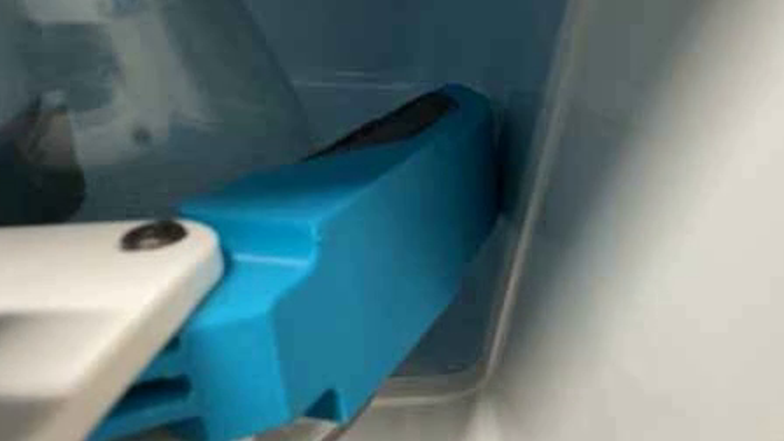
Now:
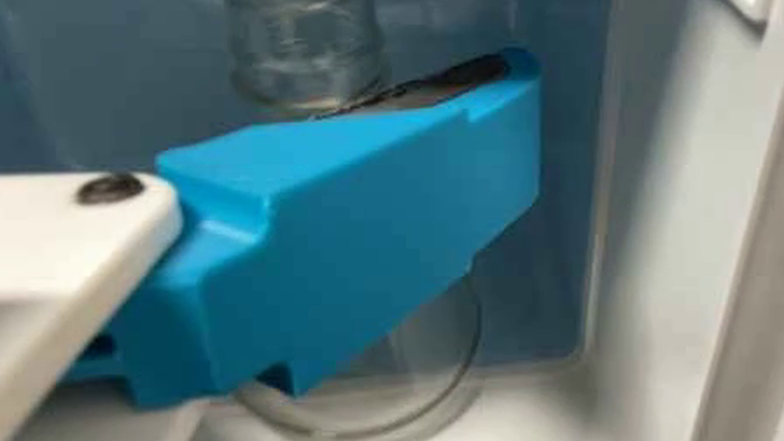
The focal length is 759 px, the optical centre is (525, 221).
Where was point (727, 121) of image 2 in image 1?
out of view
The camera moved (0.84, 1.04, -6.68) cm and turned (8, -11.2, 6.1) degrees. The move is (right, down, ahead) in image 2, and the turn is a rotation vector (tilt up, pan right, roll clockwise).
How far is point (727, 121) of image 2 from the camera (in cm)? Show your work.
Match in image 1: out of view, so can't triangulate
Estimated depth ≈ 13.0 cm
